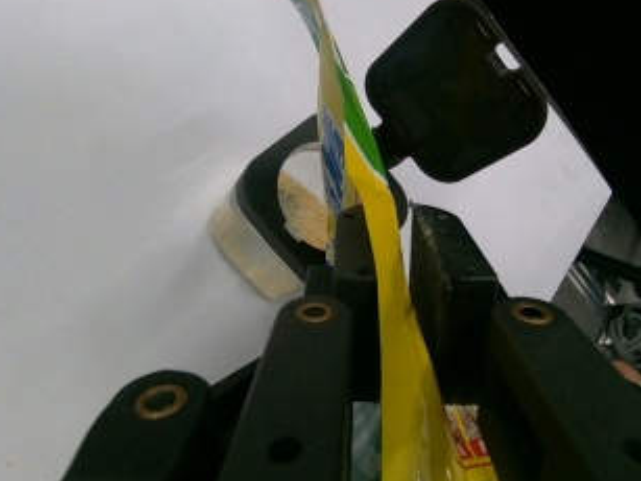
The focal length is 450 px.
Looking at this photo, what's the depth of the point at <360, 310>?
8.4 centimeters.
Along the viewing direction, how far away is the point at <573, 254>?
40.7 centimeters.
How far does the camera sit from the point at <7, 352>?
22.6 centimeters.
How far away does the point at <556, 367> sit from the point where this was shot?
6.1 centimeters.
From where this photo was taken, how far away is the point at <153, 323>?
25.4 centimeters.
